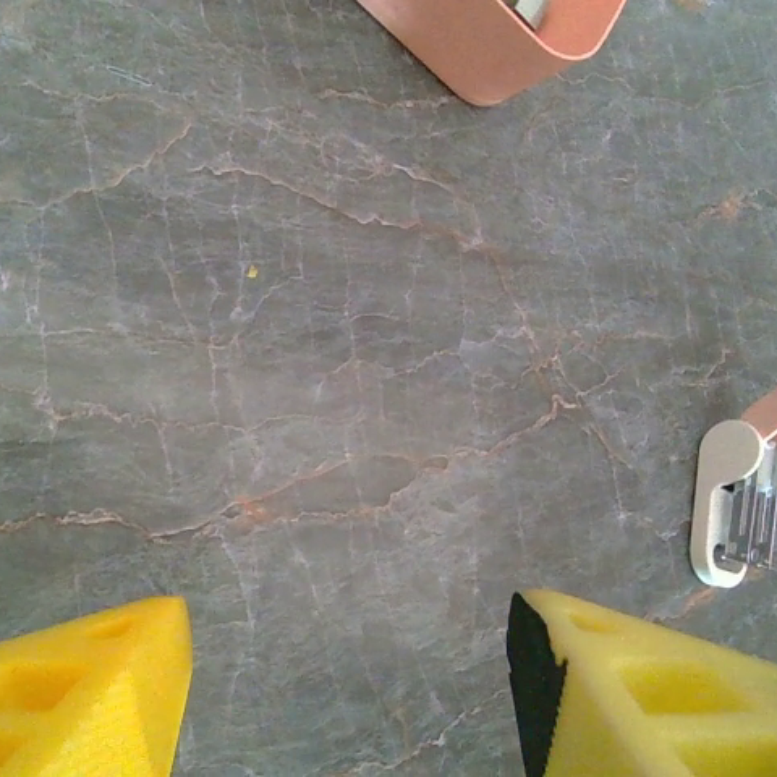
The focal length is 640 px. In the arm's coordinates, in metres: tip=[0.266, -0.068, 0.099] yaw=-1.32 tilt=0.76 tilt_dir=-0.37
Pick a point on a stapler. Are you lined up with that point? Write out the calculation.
Stapler: at (740, 515)
Going straight down, the gripper lands at: (191, 561)
Offset right in the picture ≈ 0.213 m
Offset up in the picture ≈ 0.005 m
Picture right, in the arm's axes = (cos(yaw), sin(yaw)) = (cos(-1.32), sin(-1.32)) = (0.248, -0.969)
Picture up, in the arm's axes = (-sin(yaw), cos(yaw)) = (0.969, 0.248)
Move = offset right × picture right + offset up × picture up = 0.213 × (0.248, -0.969) + 0.005 × (0.969, 0.248) = (0.058, -0.205) m
Target = tip + move = (0.266, -0.068) + (0.058, -0.205) = (0.324, -0.273) m
Distance to move = √(0.058² + (-0.205)²) = 0.213 m
Lined up (within 0.02 m)? 0.213 ≥ 0.02, so no
